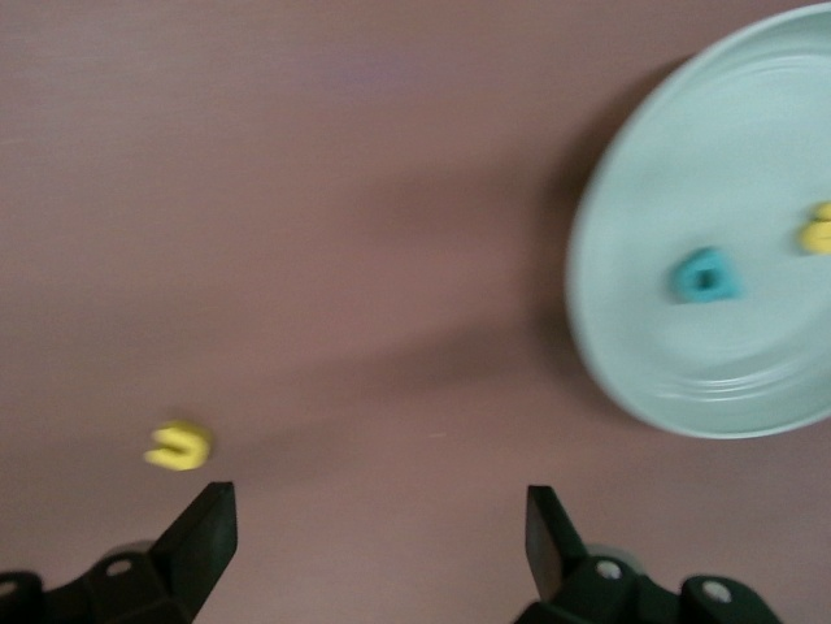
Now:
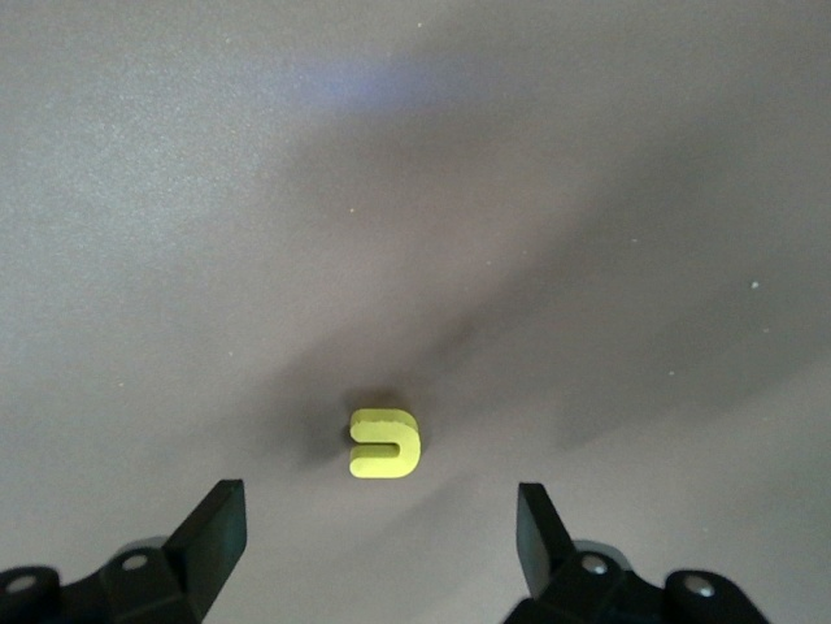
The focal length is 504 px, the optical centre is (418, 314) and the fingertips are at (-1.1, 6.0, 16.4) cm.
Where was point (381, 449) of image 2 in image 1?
[175, 450]
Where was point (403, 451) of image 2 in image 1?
[191, 455]
